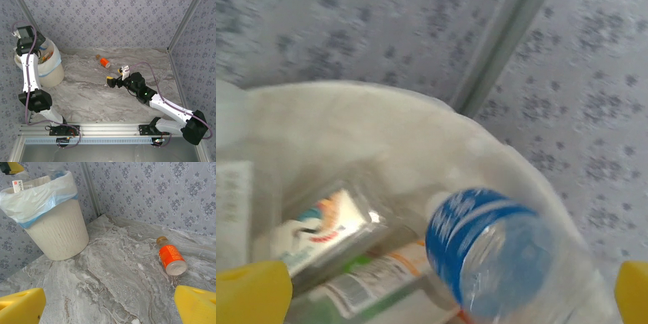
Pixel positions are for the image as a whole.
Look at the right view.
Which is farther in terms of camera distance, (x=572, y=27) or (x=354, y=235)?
(x=572, y=27)

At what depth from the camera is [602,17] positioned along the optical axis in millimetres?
318

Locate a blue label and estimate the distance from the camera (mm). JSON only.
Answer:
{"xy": [448, 238], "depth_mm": 182}

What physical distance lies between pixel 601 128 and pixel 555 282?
10.11 inches

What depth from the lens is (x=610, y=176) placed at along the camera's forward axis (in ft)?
1.341

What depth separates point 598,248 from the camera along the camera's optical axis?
19.23 inches

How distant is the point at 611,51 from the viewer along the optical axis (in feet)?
1.076

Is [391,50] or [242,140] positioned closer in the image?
[242,140]

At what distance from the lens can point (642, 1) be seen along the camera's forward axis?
0.287 metres

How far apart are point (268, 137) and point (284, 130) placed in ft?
0.034

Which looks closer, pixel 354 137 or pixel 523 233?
pixel 523 233

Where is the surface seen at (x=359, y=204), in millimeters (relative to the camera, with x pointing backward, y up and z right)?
(-226, -29, -49)

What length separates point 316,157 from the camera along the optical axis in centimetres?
23.5

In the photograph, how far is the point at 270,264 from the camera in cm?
8.9

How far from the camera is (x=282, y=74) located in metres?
0.196

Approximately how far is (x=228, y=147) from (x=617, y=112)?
36.9cm

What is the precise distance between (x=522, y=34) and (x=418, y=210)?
251 mm

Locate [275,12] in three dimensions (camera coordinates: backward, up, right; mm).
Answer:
(-162, 73, -77)
